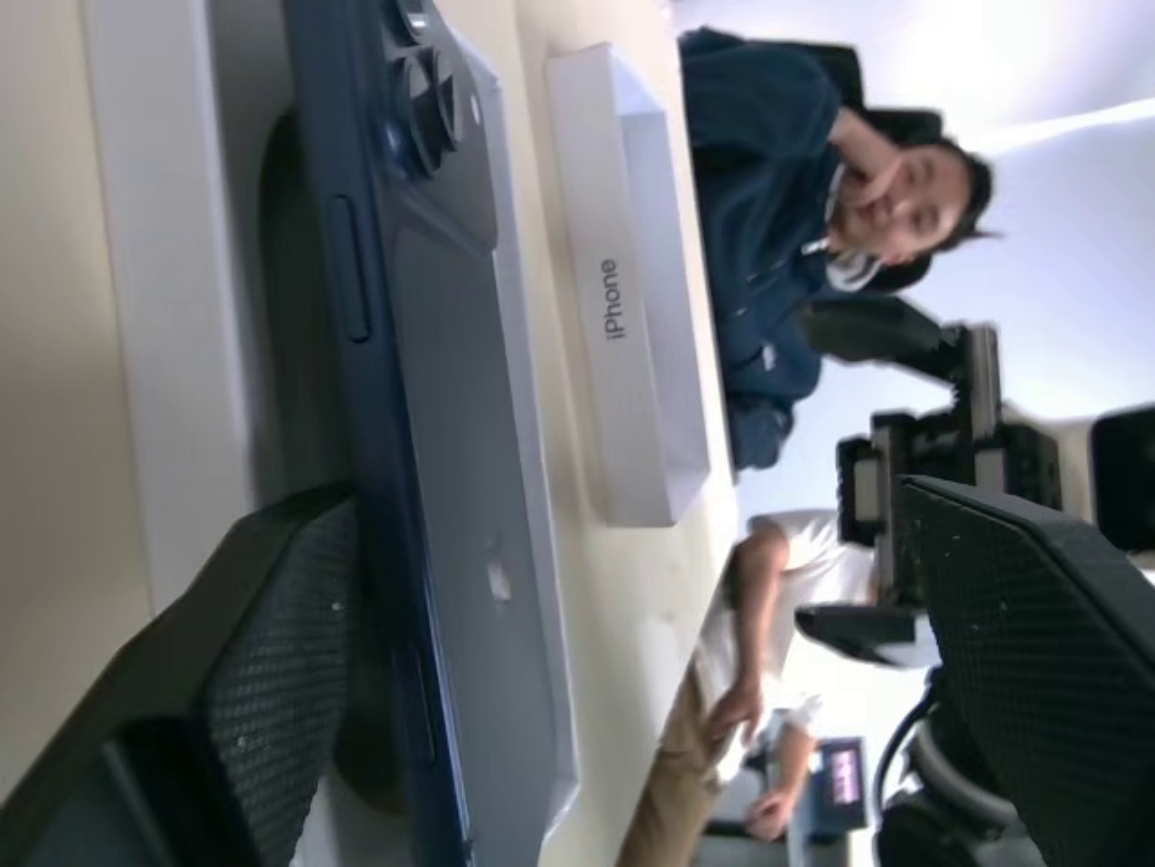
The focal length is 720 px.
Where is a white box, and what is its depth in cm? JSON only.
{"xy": [610, 134], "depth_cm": 30.2}
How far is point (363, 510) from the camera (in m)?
0.087
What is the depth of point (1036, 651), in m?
0.069
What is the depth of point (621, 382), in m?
0.312
